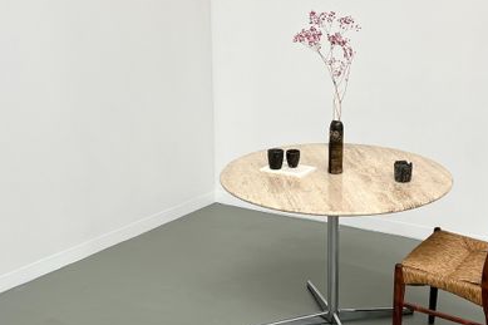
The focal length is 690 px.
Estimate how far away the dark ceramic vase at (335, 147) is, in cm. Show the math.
Edges: (336, 120), (335, 174)
Physical size ≈ 24.5 cm
Size in pixels = √((336 − 335)² + (174 − 120)²) = 54 px
Depth = focal length × physical size / size in pixels = 690 × 24.5 / 54 = 313.1 cm
